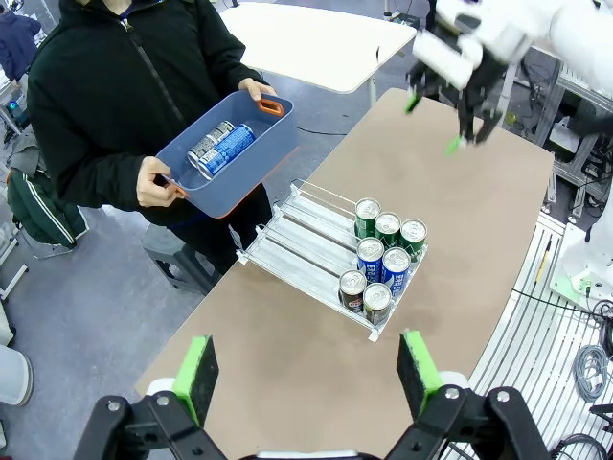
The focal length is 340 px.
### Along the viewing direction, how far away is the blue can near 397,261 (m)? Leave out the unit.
0.618

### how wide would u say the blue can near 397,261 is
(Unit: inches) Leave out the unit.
1.9

